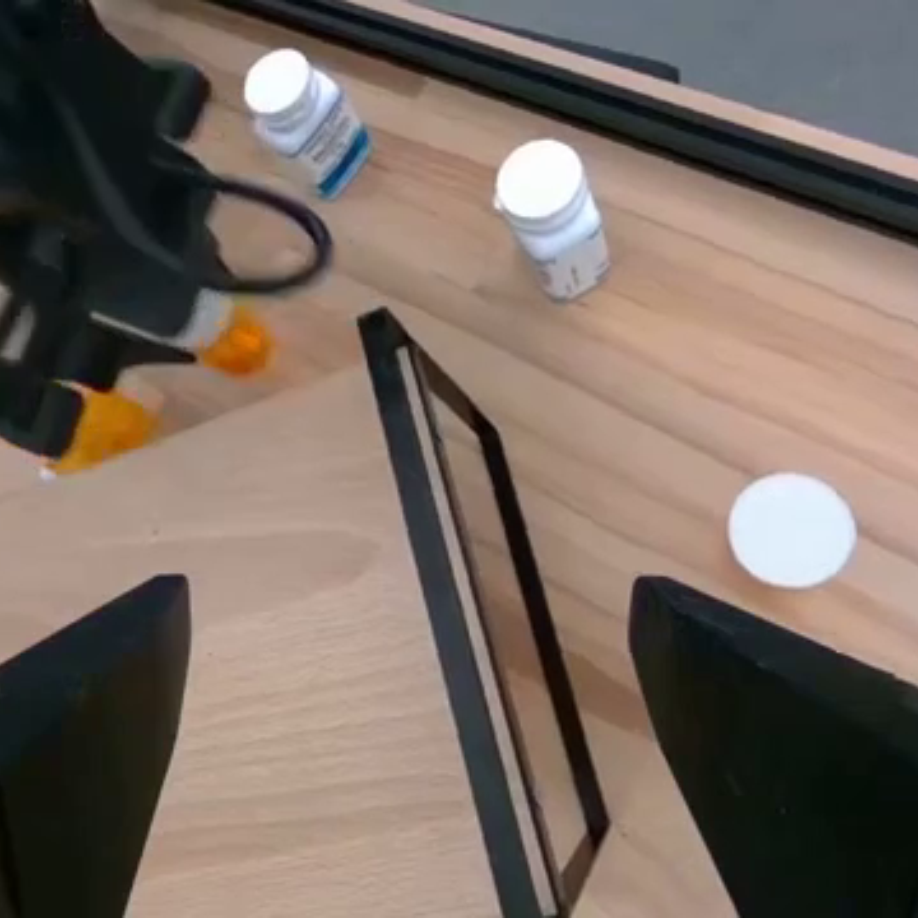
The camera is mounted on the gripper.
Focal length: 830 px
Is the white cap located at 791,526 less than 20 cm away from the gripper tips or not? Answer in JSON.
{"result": false}

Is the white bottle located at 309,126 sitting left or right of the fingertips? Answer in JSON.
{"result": "left"}

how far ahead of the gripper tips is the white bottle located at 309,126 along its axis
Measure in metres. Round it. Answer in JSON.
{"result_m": 0.40}

